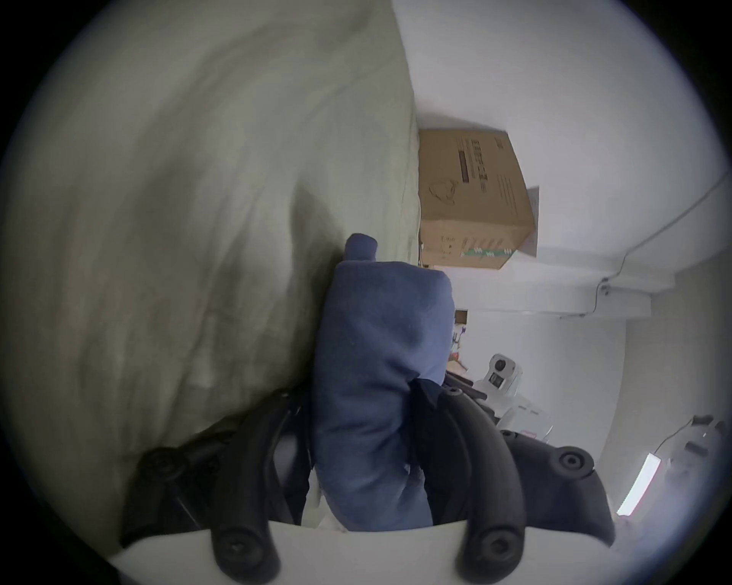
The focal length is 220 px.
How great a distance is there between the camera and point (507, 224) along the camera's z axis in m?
0.707

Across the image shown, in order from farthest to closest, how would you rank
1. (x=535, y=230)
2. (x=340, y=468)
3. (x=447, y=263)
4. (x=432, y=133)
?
(x=447, y=263) → (x=432, y=133) → (x=535, y=230) → (x=340, y=468)

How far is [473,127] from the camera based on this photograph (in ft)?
2.708

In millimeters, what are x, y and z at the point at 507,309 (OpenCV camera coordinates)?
(2053, 239, 2736)

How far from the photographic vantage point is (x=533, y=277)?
96.03 inches

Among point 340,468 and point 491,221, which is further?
point 491,221

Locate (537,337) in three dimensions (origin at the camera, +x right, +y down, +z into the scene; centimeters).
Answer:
(259.4, 67.0, 258.0)

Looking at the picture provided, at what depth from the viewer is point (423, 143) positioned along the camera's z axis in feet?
2.902

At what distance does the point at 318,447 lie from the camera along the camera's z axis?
79 mm

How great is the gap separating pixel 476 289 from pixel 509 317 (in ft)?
2.231

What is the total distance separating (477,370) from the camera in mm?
2776

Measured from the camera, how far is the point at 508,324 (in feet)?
9.000

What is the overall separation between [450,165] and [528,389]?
337.8 centimetres

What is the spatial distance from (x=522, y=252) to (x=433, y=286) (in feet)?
3.338

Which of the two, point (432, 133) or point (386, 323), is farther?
point (432, 133)

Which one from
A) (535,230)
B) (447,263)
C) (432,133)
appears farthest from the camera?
(447,263)

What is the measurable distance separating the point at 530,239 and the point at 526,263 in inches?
73.30

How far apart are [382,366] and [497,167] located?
1077 millimetres

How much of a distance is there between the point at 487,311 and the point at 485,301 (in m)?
0.158

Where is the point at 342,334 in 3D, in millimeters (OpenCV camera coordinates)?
(-10, 18, 92)

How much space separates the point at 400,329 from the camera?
0.093 meters

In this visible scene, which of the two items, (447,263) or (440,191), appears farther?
(447,263)

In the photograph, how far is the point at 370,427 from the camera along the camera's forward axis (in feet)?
0.268
